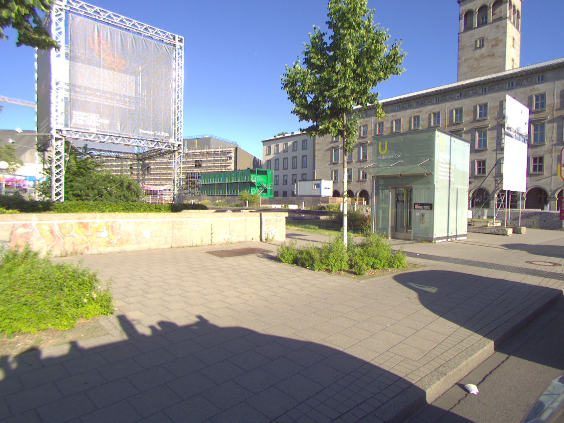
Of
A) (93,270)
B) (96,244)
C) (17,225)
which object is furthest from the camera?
(96,244)

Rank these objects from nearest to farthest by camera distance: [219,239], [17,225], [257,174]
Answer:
[17,225] → [219,239] → [257,174]

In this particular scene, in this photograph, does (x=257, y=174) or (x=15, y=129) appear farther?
(x=257, y=174)

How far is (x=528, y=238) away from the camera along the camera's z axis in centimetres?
1544

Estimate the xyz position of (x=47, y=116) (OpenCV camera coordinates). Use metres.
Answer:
(-9.75, -3.80, 14.51)

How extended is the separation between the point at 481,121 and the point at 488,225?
41815 millimetres

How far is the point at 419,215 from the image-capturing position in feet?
45.1

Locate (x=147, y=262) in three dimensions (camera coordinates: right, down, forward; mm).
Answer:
(-2791, 1024, 7291)

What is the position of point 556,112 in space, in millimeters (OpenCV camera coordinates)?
(36311, -12587, 46081)

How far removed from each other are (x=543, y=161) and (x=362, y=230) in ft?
147

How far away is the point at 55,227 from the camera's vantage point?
7674mm

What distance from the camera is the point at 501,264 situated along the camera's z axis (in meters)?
8.39

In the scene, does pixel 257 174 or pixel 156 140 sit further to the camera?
pixel 257 174

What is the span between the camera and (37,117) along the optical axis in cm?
1651

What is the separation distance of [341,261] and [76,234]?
235 inches

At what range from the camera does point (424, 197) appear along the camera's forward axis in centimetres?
1356

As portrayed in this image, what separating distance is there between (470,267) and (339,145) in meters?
67.4

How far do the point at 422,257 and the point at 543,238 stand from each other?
36.0ft

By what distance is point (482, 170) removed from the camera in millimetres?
55623

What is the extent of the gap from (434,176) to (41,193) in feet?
54.4

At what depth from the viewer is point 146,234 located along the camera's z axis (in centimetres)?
900

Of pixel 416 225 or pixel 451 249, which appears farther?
pixel 416 225

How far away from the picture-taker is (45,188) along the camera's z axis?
15.2m
